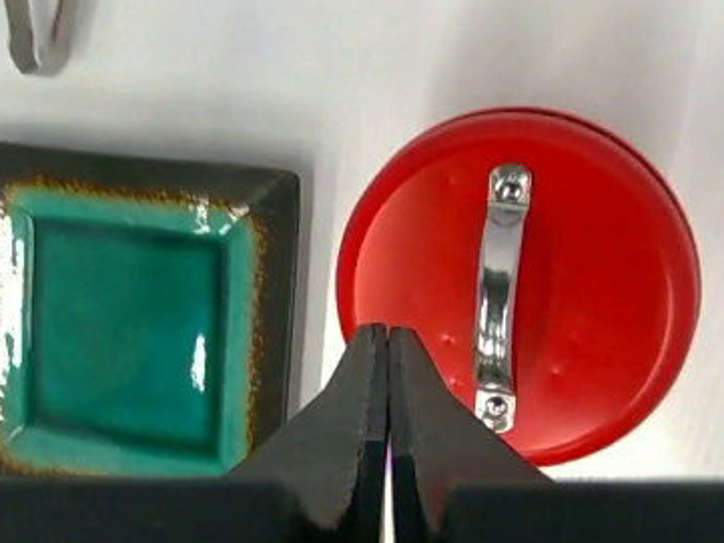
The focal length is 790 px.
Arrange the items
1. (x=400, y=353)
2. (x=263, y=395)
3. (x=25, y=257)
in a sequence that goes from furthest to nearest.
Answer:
(x=25, y=257) → (x=263, y=395) → (x=400, y=353)

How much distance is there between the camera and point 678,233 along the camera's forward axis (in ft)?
0.690

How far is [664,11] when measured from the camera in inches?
13.63

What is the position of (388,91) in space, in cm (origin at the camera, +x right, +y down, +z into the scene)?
(1.3, -9.0, 38.8)

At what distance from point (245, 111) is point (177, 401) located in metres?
0.162

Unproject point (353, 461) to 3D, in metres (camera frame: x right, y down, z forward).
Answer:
(-0.001, 0.020, 0.085)

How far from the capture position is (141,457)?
17.52 inches

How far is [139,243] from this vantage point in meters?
0.429

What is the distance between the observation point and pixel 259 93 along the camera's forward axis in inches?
16.05

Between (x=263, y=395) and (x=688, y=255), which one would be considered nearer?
(x=688, y=255)

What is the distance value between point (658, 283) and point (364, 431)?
5.53 inches

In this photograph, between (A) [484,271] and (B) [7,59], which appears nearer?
(A) [484,271]

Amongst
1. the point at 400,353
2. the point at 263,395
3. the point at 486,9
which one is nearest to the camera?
the point at 400,353

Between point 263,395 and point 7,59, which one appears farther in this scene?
point 7,59

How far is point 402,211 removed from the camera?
227 mm

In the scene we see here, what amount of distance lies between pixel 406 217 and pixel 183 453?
0.265 metres

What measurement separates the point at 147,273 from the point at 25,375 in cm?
10.1

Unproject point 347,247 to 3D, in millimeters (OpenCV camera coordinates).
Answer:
(-4, -7, 236)

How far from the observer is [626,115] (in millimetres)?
357

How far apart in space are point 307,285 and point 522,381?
0.208 metres

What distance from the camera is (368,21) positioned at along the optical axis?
0.386m

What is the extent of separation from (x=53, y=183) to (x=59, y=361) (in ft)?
0.334

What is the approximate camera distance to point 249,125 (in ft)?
1.350
